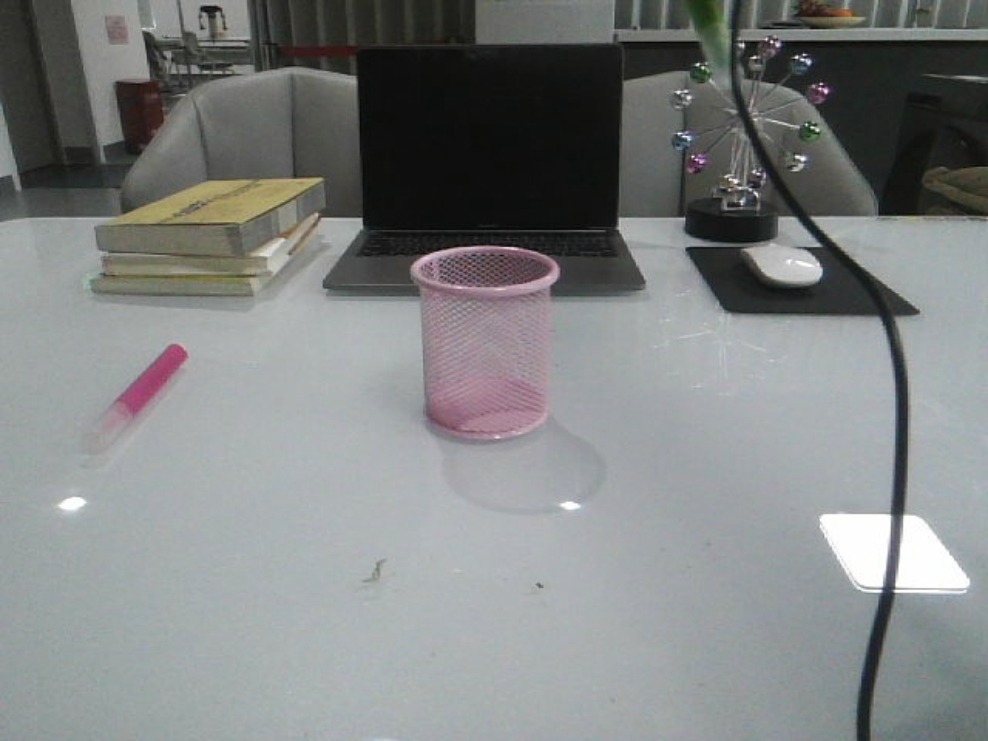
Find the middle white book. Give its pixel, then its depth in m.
(266, 258), 0.713 m
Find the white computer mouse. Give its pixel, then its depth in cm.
(780, 266), 70.5 cm
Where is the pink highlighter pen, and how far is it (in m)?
(169, 362), 0.542 m
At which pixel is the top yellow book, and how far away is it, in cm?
(212, 221), 69.8 cm
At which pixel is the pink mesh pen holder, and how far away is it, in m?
(485, 309), 0.428 m
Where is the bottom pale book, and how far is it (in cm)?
(247, 286), 70.5 cm
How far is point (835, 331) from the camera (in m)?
0.63
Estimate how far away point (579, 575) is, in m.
0.36
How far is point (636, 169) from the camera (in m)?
1.13
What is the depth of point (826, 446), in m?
0.46
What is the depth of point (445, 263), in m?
0.49
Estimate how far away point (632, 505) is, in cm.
40.8
